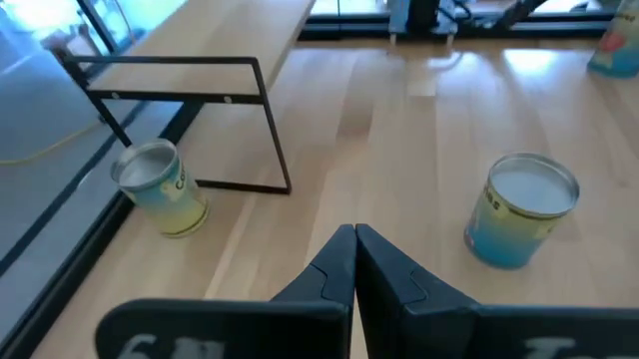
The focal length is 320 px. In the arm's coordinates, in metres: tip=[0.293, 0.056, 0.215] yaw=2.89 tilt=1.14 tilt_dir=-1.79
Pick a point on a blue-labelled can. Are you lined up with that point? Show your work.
Blue-labelled can: at (529, 195)
Where the gripper would land if lowered vertically: below the image
Offset right in the image ≈ 0.150 m
Offset up in the image ≈ 0.115 m
Image right, in the arm's axes = (cos(yaw), sin(yaw)) = (cos(2.89), sin(2.89)) = (-0.969, 0.249)
Image up, in the arm's axes = (-sin(yaw), cos(yaw)) = (-0.249, -0.969)
Move = offset right × image right + offset up × image up = 0.150 × (-0.969, 0.249) + 0.115 × (-0.249, -0.969) = (-0.174, -0.074) m
New position = tip + move = (0.293, 0.056) + (-0.174, -0.074) = (0.119, -0.018) m
Distance to move = √((-0.174)² + (-0.074)²) = 0.189 m
Lined up (within 0.02 m)? 0.189 ≥ 0.02, so no
